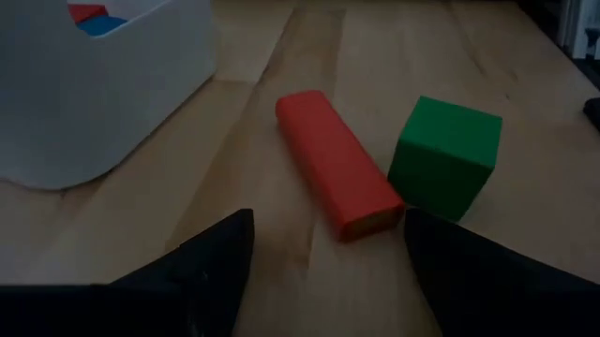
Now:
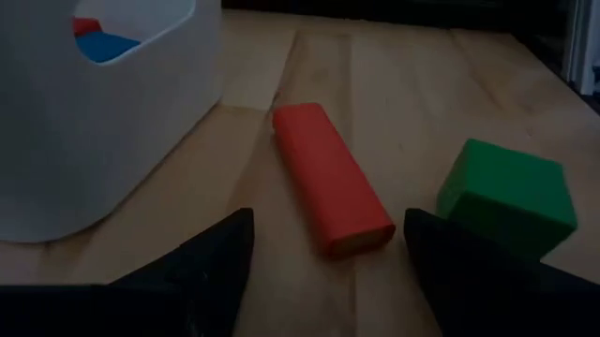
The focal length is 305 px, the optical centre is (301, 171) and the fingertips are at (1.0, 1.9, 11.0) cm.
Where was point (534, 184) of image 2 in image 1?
[469, 134]
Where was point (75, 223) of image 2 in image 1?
[83, 174]
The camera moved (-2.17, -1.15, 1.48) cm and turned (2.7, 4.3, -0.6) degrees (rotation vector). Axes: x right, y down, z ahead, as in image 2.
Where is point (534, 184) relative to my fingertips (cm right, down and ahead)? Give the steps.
In image 1: (469, 134)
Lens distortion: small
Corrected for the turn = (469, 134) rotated by (-2.7, -4.3, 0.6) degrees = (440, 151)
Parallax in x = 440 - 534 = -94 px
Pixels from centre = 440 - 301 = 139 px
Depth = (focal length * move right - pixels from centre * move ahead) / parallax = (305 * (-2.17) - 139 * 1.48) / (-94) = (-661.85 - 205.72) / (-94) = -867.57 / (-94) = 9.2 cm
Right of the camera = (x - centre x) * depth / focal length = (534 - 301) * 9.2 / 305 = 7.0 cm
Down from the camera = (y - centre y) * depth / focal length = (184 - 171) * 9.2 / 305 = 0.4 cm
From the fingertips = (right, down, depth) - fingertips = (7.0, 0.4, 9.2) - (1.0, 1.9, 11.0) = (6.0, -1.5, -1.8) cm
Between the fingers? no
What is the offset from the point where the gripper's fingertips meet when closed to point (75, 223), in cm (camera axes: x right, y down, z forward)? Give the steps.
In image 1: (83, 174)
Lens distortion: small
Corrected for the turn = (83, 174) rotated by (-2.7, -4.3, 0.6) degrees = (46, 186)
Parallax in y = 186 - 223 = -37 px
Pixels from centre = 186 - 171 = 15 px
Depth = (focal length * move down - pixels from centre * move ahead) / parallax = (305 * (-1.15) - 15 * 1.48) / (-37) = (-350.75 - 22.2) / (-37) = -372.95 / (-37) = 10.1 cm
Right of the camera = (x - centre x) * depth / focal length = (75 - 301) * 10.1 / 305 = -7.5 cm
Down from the camera = (y - centre y) * depth / focal length = (223 - 171) * 10.1 / 305 = 1.7 cm
From the fingertips = (right, down, depth) - fingertips = (-7.5, 1.7, 10.1) - (1.0, 1.9, 11.0) = (-8.5, -0.2, -0.9) cm
Between the fingers? no
